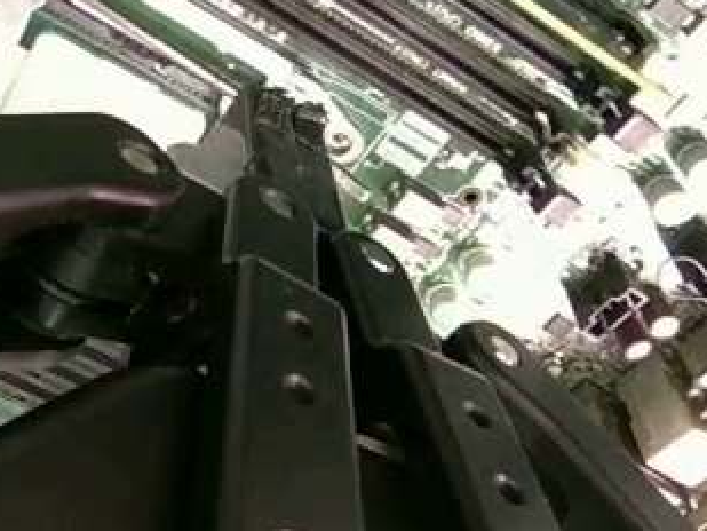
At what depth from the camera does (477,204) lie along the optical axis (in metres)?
0.21

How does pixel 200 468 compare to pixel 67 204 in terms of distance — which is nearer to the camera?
pixel 200 468

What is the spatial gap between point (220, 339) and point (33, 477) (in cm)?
2.8

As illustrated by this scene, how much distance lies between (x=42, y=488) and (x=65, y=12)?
13.3 centimetres

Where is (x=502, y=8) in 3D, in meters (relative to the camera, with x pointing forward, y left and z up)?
(0.184, -0.028, 0.049)

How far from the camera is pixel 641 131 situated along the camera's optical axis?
0.607ft

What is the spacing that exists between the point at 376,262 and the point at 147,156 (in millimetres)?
38

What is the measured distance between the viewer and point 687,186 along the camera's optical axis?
0.21 meters

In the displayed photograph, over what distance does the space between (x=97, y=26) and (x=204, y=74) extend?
0.02 metres

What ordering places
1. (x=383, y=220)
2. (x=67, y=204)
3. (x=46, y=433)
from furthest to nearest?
(x=383, y=220), (x=67, y=204), (x=46, y=433)

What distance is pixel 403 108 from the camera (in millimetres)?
200

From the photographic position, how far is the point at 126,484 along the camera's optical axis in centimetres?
7.5

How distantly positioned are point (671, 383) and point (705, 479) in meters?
0.02

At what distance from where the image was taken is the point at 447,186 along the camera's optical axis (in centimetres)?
21.1

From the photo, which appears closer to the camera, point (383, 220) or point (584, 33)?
point (584, 33)

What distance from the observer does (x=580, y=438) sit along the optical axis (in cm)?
12.2

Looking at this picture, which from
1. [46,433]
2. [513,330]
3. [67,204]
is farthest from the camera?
[513,330]

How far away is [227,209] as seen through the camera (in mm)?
123

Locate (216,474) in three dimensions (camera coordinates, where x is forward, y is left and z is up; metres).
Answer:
(0.074, 0.011, -0.017)

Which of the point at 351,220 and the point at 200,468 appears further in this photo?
the point at 351,220

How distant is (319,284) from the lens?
128 millimetres

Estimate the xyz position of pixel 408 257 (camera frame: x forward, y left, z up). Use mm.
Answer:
(221, -12, 2)

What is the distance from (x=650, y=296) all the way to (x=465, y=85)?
0.07 m
